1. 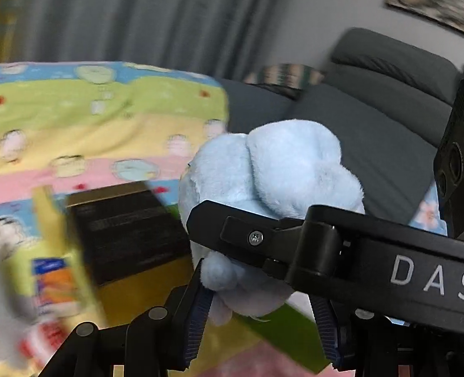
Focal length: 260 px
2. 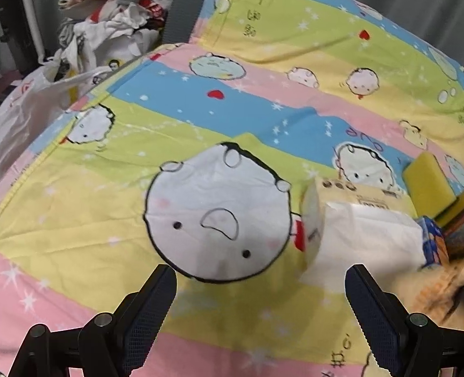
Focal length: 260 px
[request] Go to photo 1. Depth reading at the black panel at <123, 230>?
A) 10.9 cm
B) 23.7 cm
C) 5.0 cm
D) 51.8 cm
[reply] B
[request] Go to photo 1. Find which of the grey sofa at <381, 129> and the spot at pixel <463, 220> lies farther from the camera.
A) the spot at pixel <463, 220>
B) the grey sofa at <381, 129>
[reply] B
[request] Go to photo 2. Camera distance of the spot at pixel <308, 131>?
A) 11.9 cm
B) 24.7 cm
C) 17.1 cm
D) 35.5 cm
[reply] D
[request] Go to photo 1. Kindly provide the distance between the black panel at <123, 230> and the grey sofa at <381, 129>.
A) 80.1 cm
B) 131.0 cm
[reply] A
